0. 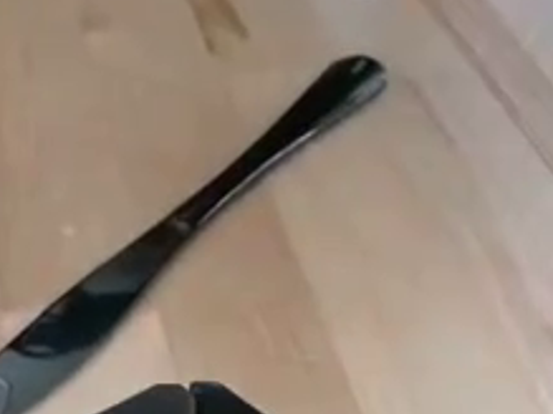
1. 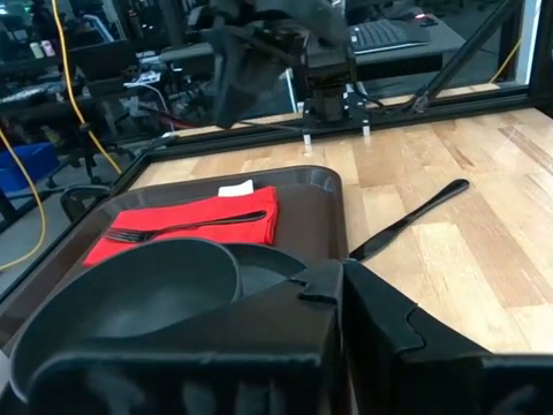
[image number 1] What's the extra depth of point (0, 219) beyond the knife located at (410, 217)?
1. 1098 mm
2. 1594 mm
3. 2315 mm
3. 2315 mm
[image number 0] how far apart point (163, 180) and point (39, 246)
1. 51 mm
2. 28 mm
1. 51 mm
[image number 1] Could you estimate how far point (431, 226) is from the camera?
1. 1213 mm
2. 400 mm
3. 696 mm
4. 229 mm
2. 400 mm
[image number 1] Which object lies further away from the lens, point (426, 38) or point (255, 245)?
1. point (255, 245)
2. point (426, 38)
2. point (426, 38)
